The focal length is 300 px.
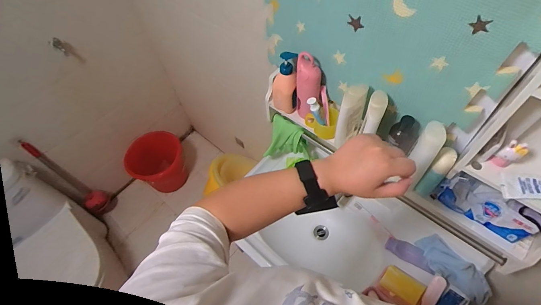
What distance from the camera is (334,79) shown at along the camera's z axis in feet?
2.580

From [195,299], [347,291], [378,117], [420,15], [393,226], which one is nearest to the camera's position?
[195,299]

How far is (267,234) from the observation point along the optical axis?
1.203 meters

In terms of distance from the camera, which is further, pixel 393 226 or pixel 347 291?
pixel 393 226

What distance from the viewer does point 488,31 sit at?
18.42 inches

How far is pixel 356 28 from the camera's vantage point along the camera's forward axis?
0.631 m

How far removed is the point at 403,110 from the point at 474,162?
18.6 centimetres

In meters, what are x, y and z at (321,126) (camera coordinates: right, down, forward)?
(0.146, -0.073, 0.854)

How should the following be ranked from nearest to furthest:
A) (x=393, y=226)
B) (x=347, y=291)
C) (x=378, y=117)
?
(x=347, y=291)
(x=378, y=117)
(x=393, y=226)

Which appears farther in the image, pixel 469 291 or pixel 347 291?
pixel 469 291

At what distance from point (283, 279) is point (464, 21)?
0.485 meters

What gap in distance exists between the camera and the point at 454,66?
545 mm

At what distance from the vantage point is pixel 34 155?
1449 millimetres

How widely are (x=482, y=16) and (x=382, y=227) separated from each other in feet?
2.586

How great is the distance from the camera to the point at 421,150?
63.8 centimetres

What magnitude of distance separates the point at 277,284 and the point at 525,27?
499 mm

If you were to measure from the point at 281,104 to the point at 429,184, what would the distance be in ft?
1.483

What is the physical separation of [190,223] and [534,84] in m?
0.502

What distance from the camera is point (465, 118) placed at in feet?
2.016

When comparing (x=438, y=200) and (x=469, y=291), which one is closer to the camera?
(x=438, y=200)

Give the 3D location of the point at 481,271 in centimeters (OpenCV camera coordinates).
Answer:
(64.5, 36.3, 90.9)

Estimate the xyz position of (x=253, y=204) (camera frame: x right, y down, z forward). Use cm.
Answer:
(-2.4, 7.3, 42.2)

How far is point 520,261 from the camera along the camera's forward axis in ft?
2.229
